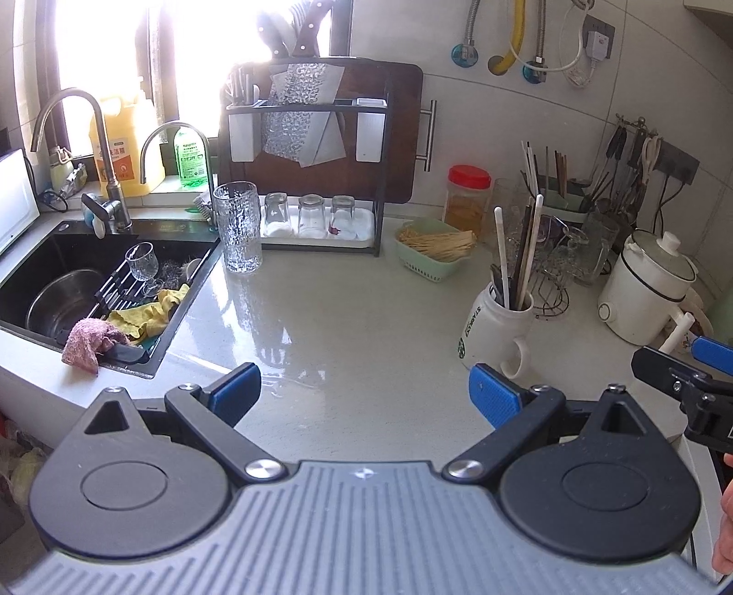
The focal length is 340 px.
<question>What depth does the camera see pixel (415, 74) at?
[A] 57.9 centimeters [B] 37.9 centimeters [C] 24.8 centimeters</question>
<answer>A</answer>
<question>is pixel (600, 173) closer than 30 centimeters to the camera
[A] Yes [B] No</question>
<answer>B</answer>
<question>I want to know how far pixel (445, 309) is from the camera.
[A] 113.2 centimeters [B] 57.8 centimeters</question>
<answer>B</answer>
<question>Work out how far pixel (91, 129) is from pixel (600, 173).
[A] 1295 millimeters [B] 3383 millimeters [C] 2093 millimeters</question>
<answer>A</answer>
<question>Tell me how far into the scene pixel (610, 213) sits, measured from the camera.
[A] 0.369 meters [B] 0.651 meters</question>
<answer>B</answer>
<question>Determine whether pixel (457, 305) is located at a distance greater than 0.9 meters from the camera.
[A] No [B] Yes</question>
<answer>A</answer>
